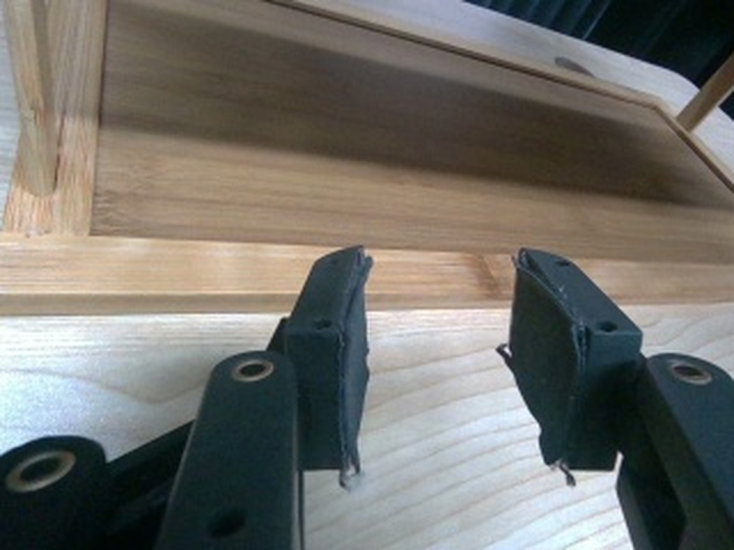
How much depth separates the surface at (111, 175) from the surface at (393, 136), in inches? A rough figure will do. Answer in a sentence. Measured from the camera, the surface at (393, 136) sits behind the surface at (111, 175) by 3 inches.
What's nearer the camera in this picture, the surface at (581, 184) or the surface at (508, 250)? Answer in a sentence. When the surface at (581, 184) and the surface at (508, 250) are compared by distance to the camera, the closer is the surface at (508, 250).
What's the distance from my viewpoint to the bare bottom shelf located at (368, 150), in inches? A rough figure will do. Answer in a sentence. In camera coordinates, the bare bottom shelf located at (368, 150) has a depth of 9 inches.
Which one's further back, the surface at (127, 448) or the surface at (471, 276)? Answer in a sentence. Of the surface at (127, 448) and the surface at (471, 276), the one farther from the camera is the surface at (471, 276).
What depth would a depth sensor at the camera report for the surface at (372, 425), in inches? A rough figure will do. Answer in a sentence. Relative to the camera, the surface at (372, 425) sits at a depth of 6 inches.
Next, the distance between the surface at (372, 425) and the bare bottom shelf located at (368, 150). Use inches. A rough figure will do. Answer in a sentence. The actual distance between the surface at (372, 425) and the bare bottom shelf located at (368, 150) is close to 5 inches.
